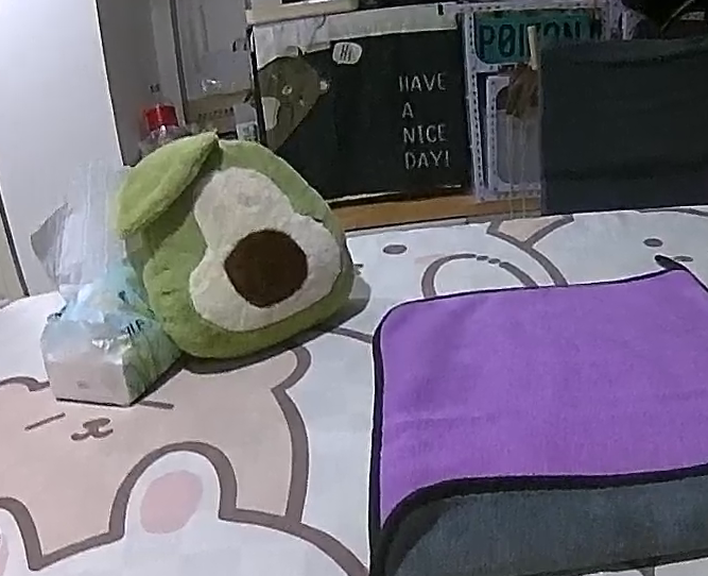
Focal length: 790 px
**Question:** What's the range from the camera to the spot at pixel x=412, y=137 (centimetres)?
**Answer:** Approx. 235.2 centimeters

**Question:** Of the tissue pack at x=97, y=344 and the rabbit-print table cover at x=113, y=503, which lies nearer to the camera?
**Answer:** The rabbit-print table cover

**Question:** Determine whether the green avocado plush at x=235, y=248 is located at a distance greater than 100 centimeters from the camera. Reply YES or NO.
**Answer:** NO

